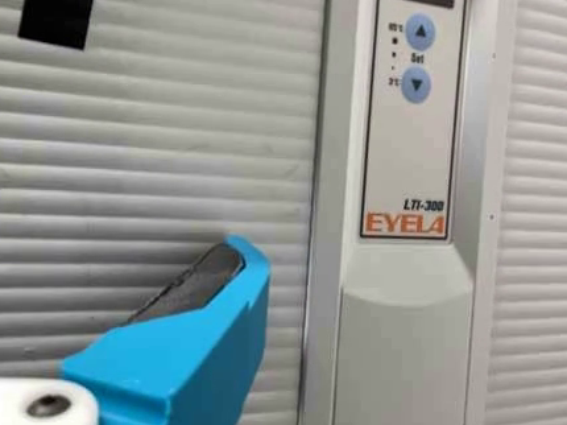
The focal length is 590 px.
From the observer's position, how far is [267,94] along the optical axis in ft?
0.675

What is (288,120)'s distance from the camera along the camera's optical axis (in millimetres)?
210

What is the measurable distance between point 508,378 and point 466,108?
0.117m

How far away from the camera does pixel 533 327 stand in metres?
0.271

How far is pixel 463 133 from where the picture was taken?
246 millimetres

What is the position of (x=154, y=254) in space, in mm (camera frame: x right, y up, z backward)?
(-43, -14, -195)

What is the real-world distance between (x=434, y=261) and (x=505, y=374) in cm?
6.4

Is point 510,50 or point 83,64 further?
point 510,50

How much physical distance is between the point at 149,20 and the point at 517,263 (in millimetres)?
181

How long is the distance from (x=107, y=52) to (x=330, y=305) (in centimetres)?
11.8

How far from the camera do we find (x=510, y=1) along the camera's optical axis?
245 millimetres

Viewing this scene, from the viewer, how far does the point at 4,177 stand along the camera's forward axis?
17.4cm

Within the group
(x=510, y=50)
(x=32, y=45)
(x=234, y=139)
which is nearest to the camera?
(x=32, y=45)

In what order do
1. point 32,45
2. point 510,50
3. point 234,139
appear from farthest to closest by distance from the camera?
point 510,50 > point 234,139 > point 32,45

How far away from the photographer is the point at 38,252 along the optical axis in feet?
0.592

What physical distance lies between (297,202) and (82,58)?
0.088 meters

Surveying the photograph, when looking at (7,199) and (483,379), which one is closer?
(7,199)

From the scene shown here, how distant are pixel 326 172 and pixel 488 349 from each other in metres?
0.107

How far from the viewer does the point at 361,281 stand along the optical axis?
22.8cm

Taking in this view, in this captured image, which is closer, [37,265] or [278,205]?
[37,265]

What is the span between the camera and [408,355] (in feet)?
0.783

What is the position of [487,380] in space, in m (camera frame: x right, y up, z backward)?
(0.085, -0.071, -0.261)

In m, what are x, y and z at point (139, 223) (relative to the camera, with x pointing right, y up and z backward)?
(-0.047, -0.004, -0.192)
